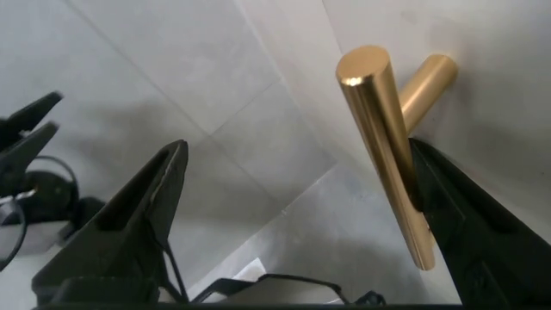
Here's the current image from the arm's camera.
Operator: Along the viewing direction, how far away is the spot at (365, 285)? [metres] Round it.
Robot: 0.70 m.
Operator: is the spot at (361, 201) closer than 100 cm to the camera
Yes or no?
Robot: Yes.
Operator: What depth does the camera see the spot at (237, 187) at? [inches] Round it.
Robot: 30 in.
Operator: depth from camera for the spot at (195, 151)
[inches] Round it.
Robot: 26 in.
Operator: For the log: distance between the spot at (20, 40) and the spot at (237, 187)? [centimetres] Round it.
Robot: 52 cm.
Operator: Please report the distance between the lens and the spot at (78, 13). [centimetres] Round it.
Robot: 44 cm.
